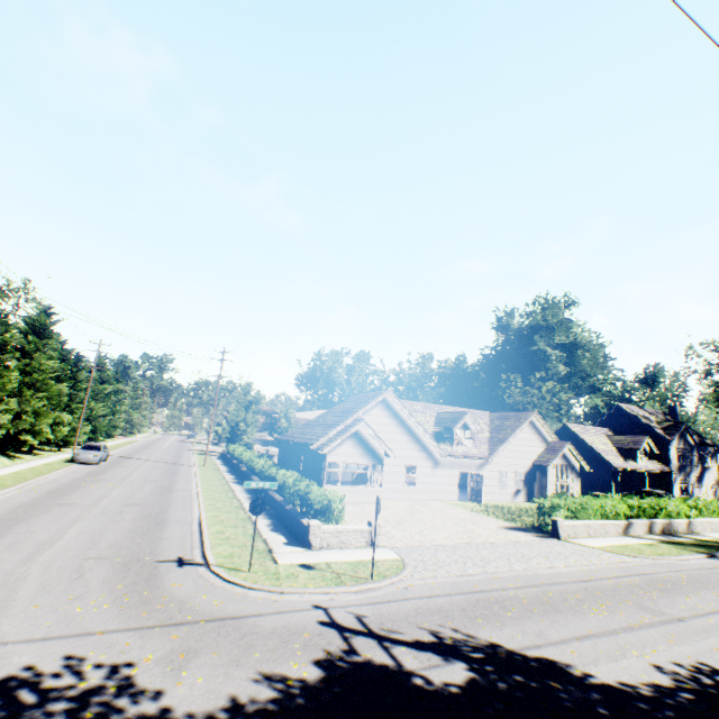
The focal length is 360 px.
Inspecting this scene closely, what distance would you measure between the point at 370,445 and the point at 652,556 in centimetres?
1508

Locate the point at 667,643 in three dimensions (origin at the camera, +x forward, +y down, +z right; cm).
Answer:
(852, 673, 731)

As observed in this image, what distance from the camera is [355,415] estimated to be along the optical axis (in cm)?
2483

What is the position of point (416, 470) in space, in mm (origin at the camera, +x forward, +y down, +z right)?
(26688, 8215, 4212)

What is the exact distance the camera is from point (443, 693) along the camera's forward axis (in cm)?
611

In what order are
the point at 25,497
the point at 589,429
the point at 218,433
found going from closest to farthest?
the point at 25,497 → the point at 589,429 → the point at 218,433

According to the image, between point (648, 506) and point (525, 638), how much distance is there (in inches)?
815

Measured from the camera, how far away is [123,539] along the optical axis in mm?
12391

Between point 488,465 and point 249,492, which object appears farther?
point 488,465

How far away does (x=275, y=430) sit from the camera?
167 feet

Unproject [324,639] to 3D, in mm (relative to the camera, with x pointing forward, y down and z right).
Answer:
(7395, 5765, -728)

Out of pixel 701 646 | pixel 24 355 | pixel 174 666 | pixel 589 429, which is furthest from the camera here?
pixel 589 429

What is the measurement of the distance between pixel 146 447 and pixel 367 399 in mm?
42883

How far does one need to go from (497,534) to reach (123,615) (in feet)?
53.1

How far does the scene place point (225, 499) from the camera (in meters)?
20.2

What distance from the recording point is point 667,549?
17.5m

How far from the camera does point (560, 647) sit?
7879 mm

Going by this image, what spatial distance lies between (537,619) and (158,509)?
52.9ft

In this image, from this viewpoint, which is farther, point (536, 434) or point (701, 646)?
point (536, 434)

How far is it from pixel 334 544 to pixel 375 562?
193cm

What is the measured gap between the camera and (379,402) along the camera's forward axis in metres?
26.3

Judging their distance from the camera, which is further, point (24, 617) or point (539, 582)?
point (539, 582)

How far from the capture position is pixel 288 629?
7.64 meters
